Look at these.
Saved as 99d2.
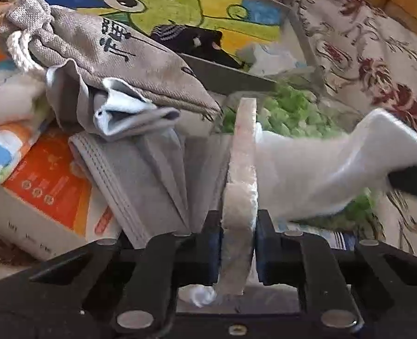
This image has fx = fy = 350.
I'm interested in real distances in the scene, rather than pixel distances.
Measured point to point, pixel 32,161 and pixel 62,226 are 4 cm apart.
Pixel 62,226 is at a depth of 15 cm.
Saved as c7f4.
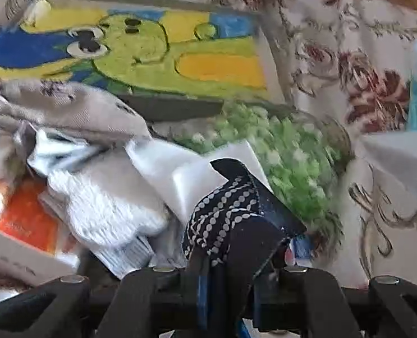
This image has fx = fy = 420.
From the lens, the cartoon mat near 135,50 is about 55 cm away.
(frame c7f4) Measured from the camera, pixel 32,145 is 27 cm away.
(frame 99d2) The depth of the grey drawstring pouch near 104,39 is 19 cm.
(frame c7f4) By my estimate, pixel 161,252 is 28 cm from the camera.
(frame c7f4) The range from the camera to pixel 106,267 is 27 cm.
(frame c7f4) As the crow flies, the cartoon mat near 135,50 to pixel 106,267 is 36 cm.
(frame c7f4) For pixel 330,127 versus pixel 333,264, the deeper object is pixel 330,127.
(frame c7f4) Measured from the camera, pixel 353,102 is 45 cm away.
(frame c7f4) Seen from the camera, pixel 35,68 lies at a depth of 48 cm.
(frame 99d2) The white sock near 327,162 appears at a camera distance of 19 cm.
